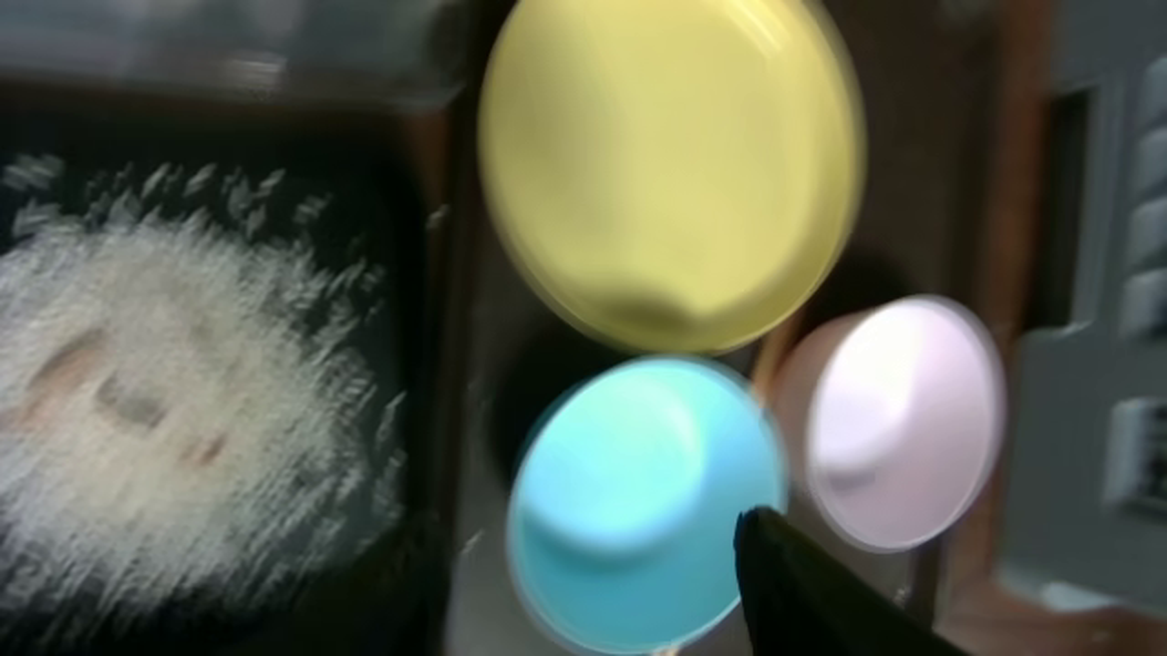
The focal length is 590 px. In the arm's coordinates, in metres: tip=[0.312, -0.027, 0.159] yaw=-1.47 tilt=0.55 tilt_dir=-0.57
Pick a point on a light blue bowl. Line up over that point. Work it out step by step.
Light blue bowl: pixel (653, 458)
Spot straight below the gripper: (446, 394)
Gap right in the picture: about 0.098 m
Gap up in the picture: about -0.035 m
Picture right, in the arm's axes = (cos(yaw), sin(yaw)) = (cos(-1.47), sin(-1.47)) = (0.101, -0.995)
Picture up, in the arm's axes = (-sin(yaw), cos(yaw)) = (0.995, 0.101)
Move = gap right * picture right + gap up * picture up = 0.098 * (0.101, -0.995) + (-0.035) * (0.995, 0.101) = (-0.025, -0.101) m
Goal = tip + move = (0.312, -0.027) + (-0.025, -0.101) = (0.287, -0.128) m
Length of the move = sqrt((-0.025)^2 + (-0.101)^2) = 0.104 m
Already lined up (within 0.02 m)? 0.104 >= 0.02, so no
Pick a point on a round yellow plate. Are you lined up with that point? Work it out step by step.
Round yellow plate: pixel (670, 133)
Spot straight below the gripper: (446, 394)
Gap right in the picture: about 0.102 m
Gap up in the picture: about 0.119 m
Picture right, in the arm's axes = (cos(yaw), sin(yaw)) = (cos(-1.47), sin(-1.47)) = (0.101, -0.995)
Picture up, in the arm's axes = (-sin(yaw), cos(yaw)) = (0.995, 0.101)
Move = gap right * picture right + gap up * picture up = 0.102 * (0.101, -0.995) + 0.119 * (0.995, 0.101) = (0.129, -0.089) m
Goal = tip + move = (0.312, -0.027) + (0.129, -0.089) = (0.441, -0.116) m
Length of the move = sqrt(0.129^2 + (-0.089)^2) = 0.157 m
Lined up (within 0.02 m)? 0.157 >= 0.02, so no
